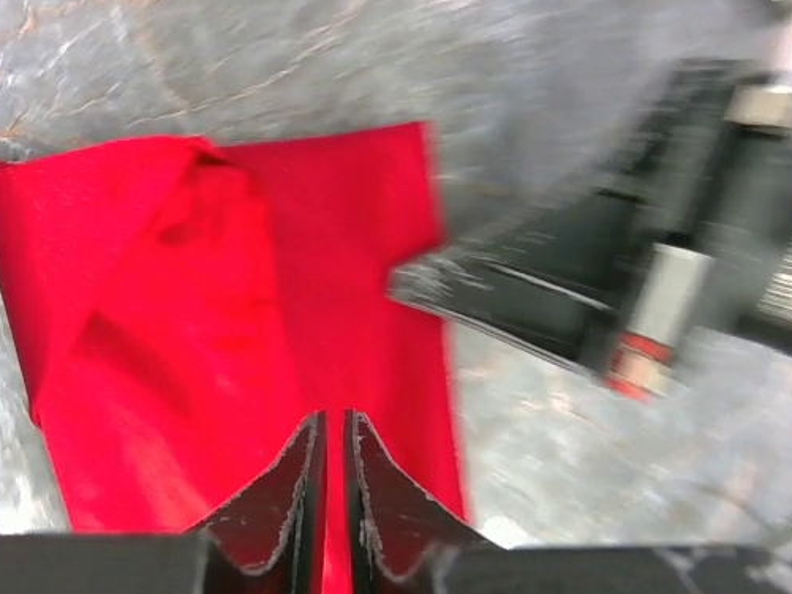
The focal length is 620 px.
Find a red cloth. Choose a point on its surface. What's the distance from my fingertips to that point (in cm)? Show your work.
Where the fingertips would meet: pixel (333, 429), depth ≈ 14.9 cm
Red cloth: pixel (193, 285), depth ≈ 21.4 cm
Forward = object depth - fingertip depth = 21.4 - 14.9 = 6.5 cm
Right of the fingertips ≈ -4.9 cm
Down from the fingertips ≈ -4.2 cm
Distance = sqrt(forward^2 + right^2 + down^2) = sqrt(6.5^2 + (-4.9)^2 + (-4.2)^2) = 9.2 cm
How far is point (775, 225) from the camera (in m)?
0.176
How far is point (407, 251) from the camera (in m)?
0.243
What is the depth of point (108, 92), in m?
0.198
